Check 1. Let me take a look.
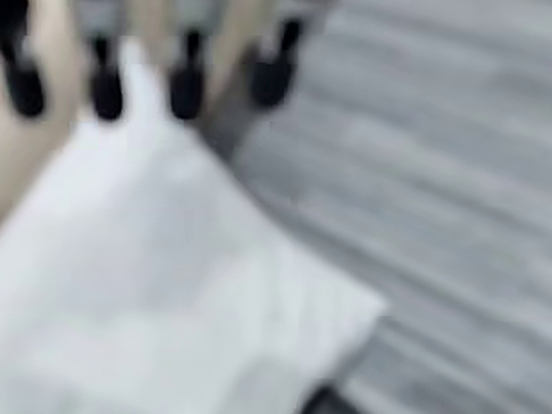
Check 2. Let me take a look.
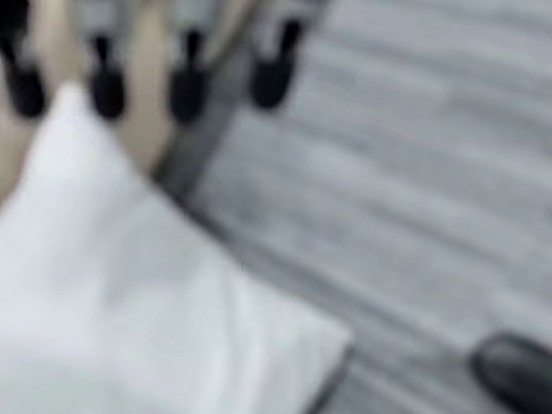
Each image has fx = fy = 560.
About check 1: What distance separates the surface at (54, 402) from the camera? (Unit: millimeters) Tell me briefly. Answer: Approximately 459 millimeters.
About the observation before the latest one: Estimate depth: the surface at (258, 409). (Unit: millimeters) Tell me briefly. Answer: Somewhere near 555 millimeters.
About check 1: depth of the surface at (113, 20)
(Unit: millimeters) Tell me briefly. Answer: 148 millimeters from the camera.
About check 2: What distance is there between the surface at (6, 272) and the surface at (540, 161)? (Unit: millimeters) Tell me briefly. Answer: Somewhere around 556 millimeters.
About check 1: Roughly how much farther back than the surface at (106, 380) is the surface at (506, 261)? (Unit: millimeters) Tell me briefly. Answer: 167 millimeters.
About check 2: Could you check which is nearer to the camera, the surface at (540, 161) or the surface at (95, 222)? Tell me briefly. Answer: The surface at (95, 222).
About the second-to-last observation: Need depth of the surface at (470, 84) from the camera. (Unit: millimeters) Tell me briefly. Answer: About 720 millimeters from the camera.
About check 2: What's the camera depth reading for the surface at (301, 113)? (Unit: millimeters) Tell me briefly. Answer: The surface at (301, 113) sits about 749 millimeters away.
